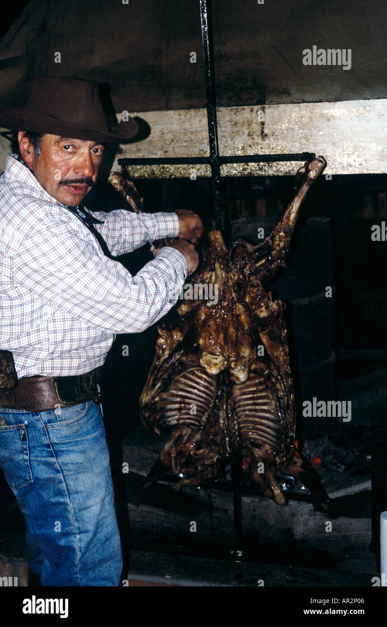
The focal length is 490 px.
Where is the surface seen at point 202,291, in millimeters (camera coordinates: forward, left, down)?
(2807, -54, -126)

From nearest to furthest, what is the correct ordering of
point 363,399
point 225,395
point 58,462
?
point 58,462
point 225,395
point 363,399

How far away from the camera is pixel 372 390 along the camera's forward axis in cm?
450

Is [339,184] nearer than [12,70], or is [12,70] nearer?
[12,70]

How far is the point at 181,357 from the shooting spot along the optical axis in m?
2.93

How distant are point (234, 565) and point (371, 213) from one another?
3.73 meters

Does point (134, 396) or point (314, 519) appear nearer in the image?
point (314, 519)

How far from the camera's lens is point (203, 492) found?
3727 millimetres

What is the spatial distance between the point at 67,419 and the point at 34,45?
244 cm

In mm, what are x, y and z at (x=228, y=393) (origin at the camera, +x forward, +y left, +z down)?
(2865, -203, 469)

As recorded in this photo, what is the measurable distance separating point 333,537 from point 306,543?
191 millimetres

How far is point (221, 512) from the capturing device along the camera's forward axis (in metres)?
3.62

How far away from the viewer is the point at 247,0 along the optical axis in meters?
2.88

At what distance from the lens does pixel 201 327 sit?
9.33 feet

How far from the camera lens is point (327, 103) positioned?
8.41 ft

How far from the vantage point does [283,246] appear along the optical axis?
8.70 feet

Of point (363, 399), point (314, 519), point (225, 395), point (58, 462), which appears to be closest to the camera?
point (58, 462)

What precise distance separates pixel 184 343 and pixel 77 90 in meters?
1.47

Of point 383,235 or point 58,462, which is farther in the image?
point 383,235

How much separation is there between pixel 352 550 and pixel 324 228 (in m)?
2.26

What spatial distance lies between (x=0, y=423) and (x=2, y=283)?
0.72 meters

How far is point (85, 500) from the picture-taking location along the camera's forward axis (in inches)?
94.0

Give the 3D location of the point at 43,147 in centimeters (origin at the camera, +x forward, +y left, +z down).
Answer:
(225, 69, -76)
